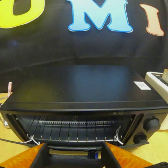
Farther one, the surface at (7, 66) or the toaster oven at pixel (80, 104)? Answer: surface at (7, 66)
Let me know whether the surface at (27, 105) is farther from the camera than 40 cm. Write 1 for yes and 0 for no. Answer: 0
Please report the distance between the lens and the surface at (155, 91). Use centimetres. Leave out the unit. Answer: 20.9
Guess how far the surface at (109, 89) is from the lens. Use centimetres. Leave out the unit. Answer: 21.6
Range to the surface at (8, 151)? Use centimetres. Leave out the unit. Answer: 21.5
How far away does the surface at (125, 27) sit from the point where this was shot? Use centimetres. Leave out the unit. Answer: 51.2
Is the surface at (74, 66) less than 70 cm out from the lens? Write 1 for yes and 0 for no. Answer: 1
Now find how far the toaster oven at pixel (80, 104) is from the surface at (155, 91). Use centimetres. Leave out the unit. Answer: 17.0
